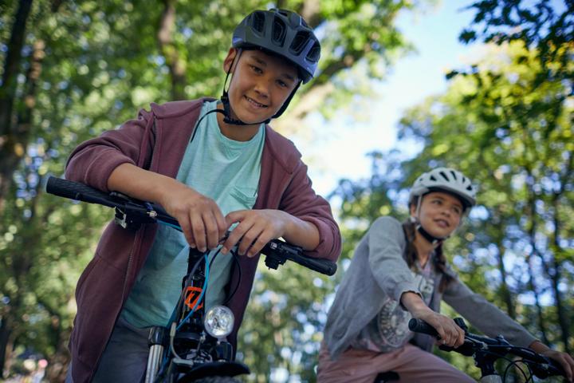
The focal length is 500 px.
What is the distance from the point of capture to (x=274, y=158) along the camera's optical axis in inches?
111

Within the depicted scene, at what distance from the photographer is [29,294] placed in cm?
1878

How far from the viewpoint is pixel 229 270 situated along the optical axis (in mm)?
2645

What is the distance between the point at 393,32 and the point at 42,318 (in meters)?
22.0

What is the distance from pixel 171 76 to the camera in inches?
503

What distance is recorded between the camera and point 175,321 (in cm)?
200

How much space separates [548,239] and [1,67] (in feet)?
38.0

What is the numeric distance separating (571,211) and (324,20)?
8.09 metres

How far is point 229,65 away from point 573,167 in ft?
21.6

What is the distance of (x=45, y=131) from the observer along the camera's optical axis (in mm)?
14648

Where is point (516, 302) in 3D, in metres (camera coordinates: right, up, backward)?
(4.88, -2.35, -10.62)

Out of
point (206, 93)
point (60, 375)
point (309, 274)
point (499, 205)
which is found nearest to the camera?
point (499, 205)

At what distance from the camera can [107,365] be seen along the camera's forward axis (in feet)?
8.10

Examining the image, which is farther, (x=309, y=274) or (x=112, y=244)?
(x=309, y=274)

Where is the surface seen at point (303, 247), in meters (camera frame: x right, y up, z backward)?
(0.08, -0.27, -2.38)

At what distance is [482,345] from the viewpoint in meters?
2.92

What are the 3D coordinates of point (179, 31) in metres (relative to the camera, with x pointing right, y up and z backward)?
(-3.17, 4.73, -14.77)

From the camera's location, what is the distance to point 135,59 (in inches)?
538

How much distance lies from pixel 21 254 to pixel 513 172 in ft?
46.1

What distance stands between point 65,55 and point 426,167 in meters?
9.24

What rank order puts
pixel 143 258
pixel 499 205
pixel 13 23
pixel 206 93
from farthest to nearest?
pixel 206 93
pixel 499 205
pixel 13 23
pixel 143 258

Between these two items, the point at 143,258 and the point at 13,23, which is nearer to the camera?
the point at 143,258

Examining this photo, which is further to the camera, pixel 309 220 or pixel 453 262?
pixel 453 262
